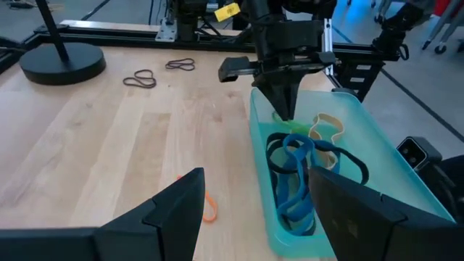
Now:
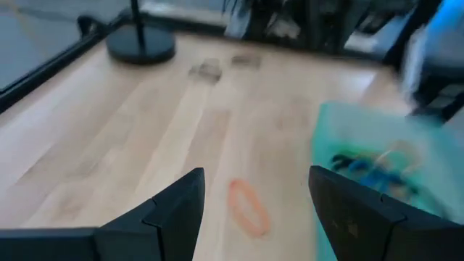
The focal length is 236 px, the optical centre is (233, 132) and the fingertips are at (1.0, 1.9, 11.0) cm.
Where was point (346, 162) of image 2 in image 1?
[279, 139]
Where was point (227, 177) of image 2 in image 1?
[172, 173]
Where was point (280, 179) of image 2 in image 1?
[225, 167]
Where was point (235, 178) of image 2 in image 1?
[181, 173]
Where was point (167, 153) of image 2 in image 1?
[108, 162]
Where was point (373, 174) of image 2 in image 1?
[302, 145]
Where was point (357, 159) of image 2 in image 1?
[290, 135]
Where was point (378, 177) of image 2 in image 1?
[307, 148]
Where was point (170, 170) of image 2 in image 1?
[114, 178]
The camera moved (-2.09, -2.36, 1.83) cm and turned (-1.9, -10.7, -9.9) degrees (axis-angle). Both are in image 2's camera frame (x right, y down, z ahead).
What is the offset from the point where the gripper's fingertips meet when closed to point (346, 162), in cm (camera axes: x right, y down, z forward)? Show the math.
Match in image 1: (279, 139)
Lens distortion: small
Without the rotation = (279, 139) rotated by (1.9, 10.7, 9.9) degrees = (325, 144)
Shift in x = 325 - 346 = -21 px
Pixels from centre = 325 - 233 = 92 px
Depth = (focal length × move right - pixels from centre × move ahead) / shift = (236 × (-2.09) - 92 × 1.83) / (-21) = (-493.24 - 168.36) / (-21) = -661.6 / (-21) = 31.5 cm
Right of the camera ≈ 15.2 cm
Down from the camera ≈ 3.9 cm
Offset = (right, down, depth) - fingertips = (15.2, 3.9, 31.5) - (1.0, 1.9, 11.0) = (14.2, 2.0, 20.5) cm
Between the fingers? no
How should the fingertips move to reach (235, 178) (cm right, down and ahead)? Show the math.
Match in image 1: (181, 173)
Lens distortion: small
Without the rotation = (181, 173) rotated by (1.9, 10.7, 9.9) degrees = (220, 159)
Shift in y = 159 - 178 = -19 px
Pixels from centre = 159 - 132 = 27 px
Depth = (focal length × move down - pixels from centre × move ahead) / shift = (236 × (-2.36) - 27 × 1.83) / (-19) = (-556.96 - 49.41) / (-19) = -606.37 / (-19) = 31.9 cm
Right of the camera = (x - centre x) × depth / focal length = (235 - 233) × 31.9 / 236 = 0.3 cm
Down from the camera = (y - centre y) × depth / focal length = (178 - 132) × 31.9 / 236 = 6.2 cm
Offset = (right, down, depth) - fingertips = (0.3, 6.2, 31.9) - (1.0, 1.9, 11.0) = (-0.7, 4.3, 20.9) cm
Between the fingers? no
